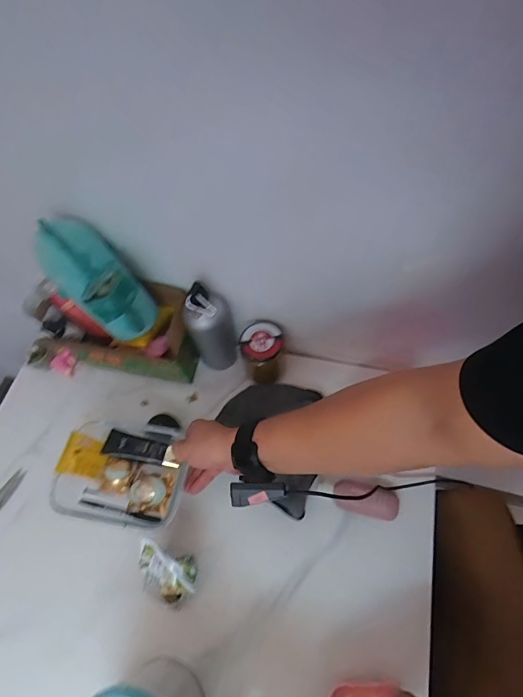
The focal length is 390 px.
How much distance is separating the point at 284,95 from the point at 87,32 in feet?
1.29

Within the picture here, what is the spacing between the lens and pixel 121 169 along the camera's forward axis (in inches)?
34.62

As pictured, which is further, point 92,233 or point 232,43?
point 92,233

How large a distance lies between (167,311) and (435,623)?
629 millimetres

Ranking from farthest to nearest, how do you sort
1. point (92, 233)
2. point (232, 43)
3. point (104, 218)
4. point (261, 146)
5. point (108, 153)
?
point (104, 218), point (108, 153), point (261, 146), point (92, 233), point (232, 43)

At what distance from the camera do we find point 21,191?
95.3 cm

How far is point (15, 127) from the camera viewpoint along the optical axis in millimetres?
839

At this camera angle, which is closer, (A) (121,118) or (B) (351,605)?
(B) (351,605)

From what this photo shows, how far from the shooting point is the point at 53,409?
0.75 metres

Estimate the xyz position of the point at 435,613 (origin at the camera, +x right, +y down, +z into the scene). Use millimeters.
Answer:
(246, 375, 558)

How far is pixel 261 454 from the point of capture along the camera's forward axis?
0.47m

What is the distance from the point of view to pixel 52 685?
554 millimetres

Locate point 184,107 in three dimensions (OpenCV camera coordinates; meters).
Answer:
(-0.132, -0.413, 0.675)

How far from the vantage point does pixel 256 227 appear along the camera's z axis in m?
0.88

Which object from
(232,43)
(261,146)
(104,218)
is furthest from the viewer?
(104,218)

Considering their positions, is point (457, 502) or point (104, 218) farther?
point (104, 218)

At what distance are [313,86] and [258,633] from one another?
29.23 inches

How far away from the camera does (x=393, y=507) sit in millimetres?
607

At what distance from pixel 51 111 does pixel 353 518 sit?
0.97 metres

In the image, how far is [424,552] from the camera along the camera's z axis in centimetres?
59.4

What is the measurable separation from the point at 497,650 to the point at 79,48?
110.7cm

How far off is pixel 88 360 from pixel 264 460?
0.45 metres

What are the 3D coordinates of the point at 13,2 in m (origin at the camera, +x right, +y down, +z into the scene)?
(-0.412, -0.576, 0.655)
